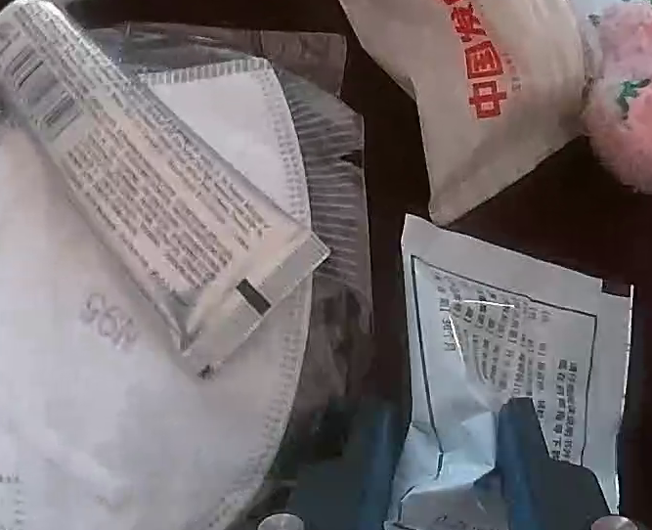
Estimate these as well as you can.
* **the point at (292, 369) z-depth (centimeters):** 12.6
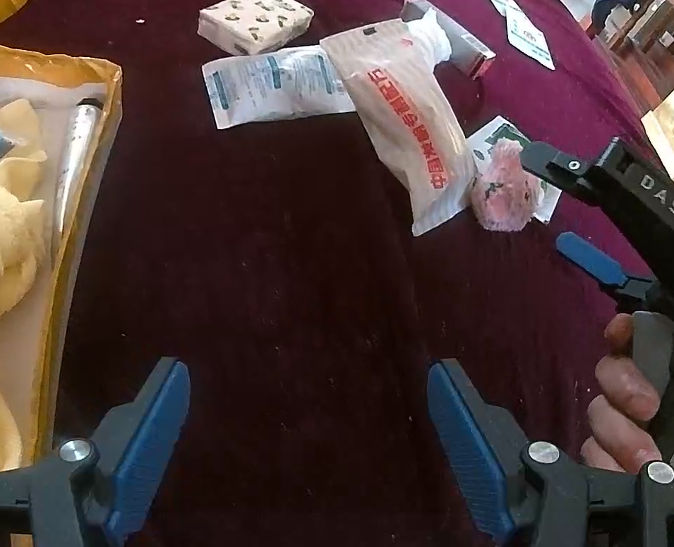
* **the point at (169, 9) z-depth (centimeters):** 26.8
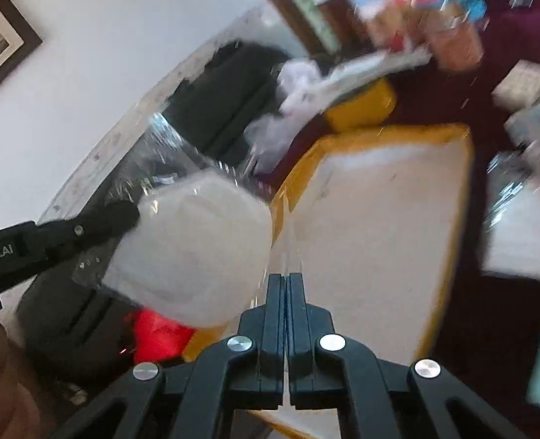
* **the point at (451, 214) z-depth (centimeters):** 23.2
